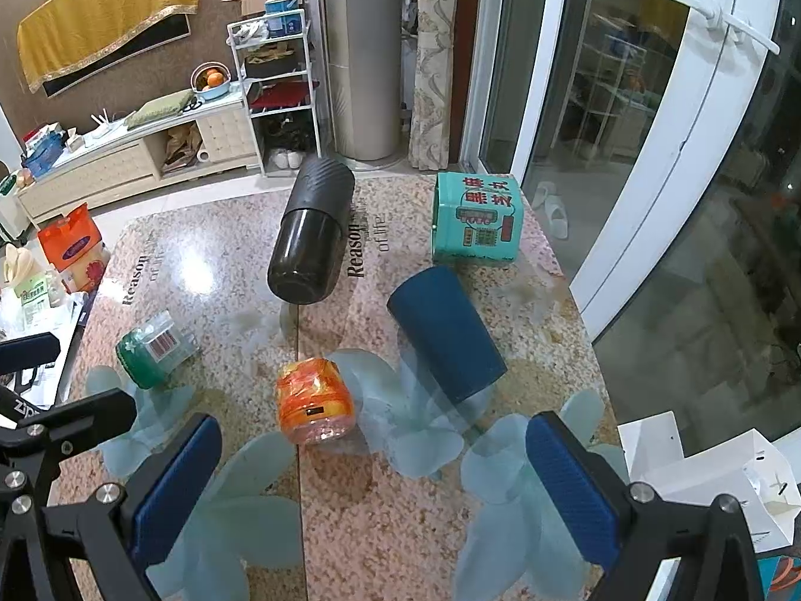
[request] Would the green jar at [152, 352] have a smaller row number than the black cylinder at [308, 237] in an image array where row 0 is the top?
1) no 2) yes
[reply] 1
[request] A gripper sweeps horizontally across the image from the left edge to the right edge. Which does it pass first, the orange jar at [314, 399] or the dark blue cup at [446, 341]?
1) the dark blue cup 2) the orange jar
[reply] 2
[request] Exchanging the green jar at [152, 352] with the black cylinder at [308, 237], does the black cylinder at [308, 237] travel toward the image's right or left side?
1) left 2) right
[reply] 1
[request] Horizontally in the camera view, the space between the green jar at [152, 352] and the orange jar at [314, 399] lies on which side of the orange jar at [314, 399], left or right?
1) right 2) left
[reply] 2
